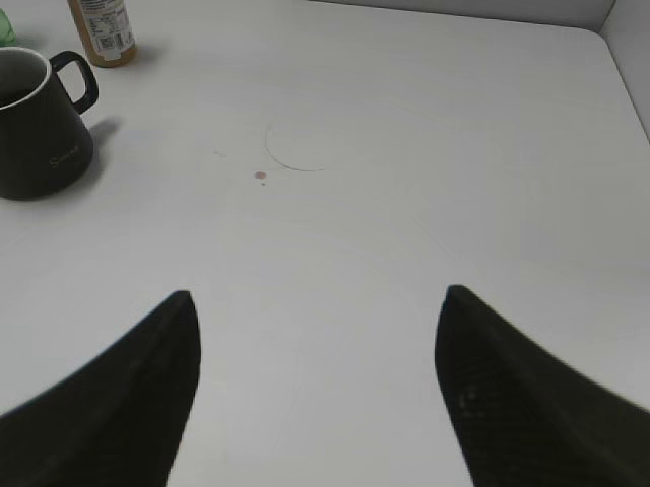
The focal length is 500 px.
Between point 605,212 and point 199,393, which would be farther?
point 605,212

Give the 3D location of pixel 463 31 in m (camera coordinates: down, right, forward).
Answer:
(-0.232, 0.163, 0.601)

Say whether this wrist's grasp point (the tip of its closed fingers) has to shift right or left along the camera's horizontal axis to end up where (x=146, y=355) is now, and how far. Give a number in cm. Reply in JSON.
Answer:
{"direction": "left", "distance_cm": 3.0}

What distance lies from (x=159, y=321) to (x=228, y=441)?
0.23 m

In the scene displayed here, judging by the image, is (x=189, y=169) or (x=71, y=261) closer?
(x=71, y=261)

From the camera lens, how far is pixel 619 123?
1.656 feet

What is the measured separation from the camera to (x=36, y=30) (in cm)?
55.5

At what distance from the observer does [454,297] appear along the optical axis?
113 millimetres

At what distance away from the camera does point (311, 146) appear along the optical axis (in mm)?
462

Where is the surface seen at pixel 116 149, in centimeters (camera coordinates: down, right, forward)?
(-6.7, -18.8, 44.7)

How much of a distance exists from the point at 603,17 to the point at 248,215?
51.6 cm

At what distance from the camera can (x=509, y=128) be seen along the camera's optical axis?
0.49m

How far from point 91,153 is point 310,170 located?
191mm

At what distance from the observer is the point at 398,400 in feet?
1.04

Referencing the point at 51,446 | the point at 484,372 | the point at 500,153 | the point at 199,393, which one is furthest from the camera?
the point at 500,153

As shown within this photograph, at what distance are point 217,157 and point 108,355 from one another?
374 millimetres

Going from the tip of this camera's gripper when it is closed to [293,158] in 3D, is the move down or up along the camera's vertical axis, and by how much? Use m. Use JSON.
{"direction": "up", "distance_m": 0.085}

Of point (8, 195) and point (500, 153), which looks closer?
point (8, 195)

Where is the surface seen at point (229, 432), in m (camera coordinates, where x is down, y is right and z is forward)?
(0.125, -0.059, 0.301)

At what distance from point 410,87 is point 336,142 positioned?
12.0cm

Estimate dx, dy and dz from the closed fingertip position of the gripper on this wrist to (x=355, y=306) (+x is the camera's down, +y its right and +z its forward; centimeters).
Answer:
(3.4, 2.2, 23.7)

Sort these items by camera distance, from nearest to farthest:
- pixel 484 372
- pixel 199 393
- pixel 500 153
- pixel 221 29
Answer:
1. pixel 484 372
2. pixel 199 393
3. pixel 500 153
4. pixel 221 29

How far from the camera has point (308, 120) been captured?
484mm

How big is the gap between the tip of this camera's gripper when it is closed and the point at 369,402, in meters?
0.22

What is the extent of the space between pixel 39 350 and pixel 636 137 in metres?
0.54

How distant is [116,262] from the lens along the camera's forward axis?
0.37 meters

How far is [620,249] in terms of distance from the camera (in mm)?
403
